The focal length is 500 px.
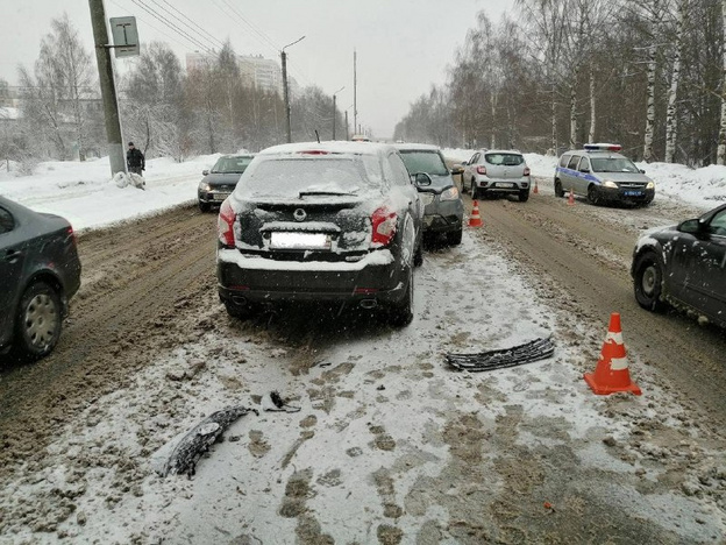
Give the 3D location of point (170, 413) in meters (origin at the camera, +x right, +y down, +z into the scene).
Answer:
(-1.32, 0.97, 3.45)

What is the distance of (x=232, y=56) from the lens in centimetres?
6831

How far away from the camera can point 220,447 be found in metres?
3.06

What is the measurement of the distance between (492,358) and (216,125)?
63276 millimetres

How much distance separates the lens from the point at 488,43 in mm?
49469

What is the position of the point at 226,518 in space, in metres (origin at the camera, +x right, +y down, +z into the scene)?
(-0.67, 1.21, 2.47)

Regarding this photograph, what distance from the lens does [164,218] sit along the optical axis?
518 inches

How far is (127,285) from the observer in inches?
265

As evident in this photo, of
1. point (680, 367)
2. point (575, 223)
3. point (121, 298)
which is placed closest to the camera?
point (680, 367)

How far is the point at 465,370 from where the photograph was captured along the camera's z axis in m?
4.07

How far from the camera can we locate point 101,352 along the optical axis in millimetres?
4496

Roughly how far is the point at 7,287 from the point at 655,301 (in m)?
6.18

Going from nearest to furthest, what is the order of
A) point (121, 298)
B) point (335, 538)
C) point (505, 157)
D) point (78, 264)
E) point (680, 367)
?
point (335, 538) < point (680, 367) < point (78, 264) < point (121, 298) < point (505, 157)

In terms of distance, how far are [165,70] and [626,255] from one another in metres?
60.2

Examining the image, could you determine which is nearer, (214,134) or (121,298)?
(121,298)

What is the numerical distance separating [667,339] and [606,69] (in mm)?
30882

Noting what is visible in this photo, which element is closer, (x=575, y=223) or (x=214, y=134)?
(x=575, y=223)

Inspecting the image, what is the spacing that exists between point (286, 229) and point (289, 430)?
71.1 inches

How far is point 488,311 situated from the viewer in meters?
5.55

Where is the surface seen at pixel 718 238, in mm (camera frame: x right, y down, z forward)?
(3249, -314, 4598)

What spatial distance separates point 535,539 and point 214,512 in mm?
1549

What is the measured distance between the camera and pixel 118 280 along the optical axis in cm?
703
